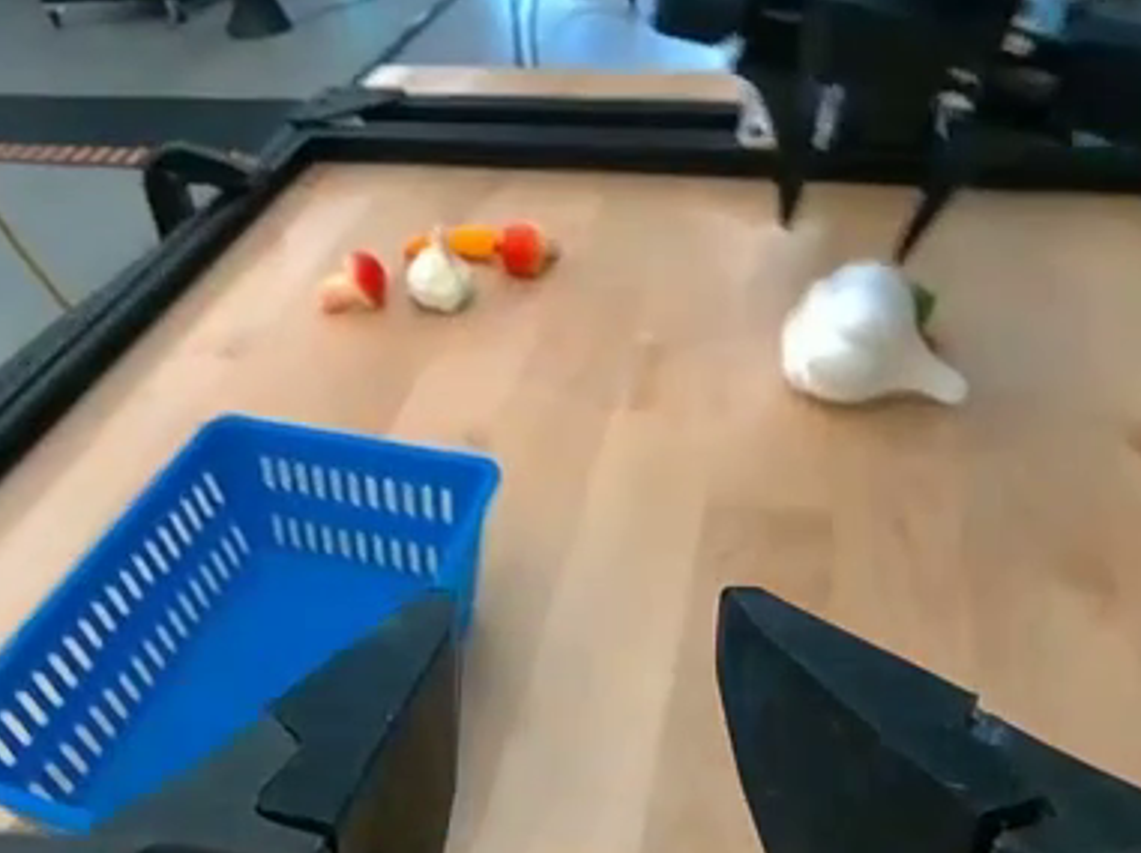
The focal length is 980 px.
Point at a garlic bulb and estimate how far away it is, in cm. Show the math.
Position in the image: (860, 354)
Opposite edges: (874, 264), (874, 396)
Size in pixels = 396 - 264 = 132 px
Actual size: about 5.3 cm
Depth = focal length * actual size / size in pixels = 980 * 5.3 / 132 = 39.3 cm
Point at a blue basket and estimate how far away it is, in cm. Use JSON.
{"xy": [294, 528], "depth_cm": 35.9}
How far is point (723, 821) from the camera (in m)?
0.28
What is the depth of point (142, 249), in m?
2.40
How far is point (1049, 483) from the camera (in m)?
0.36
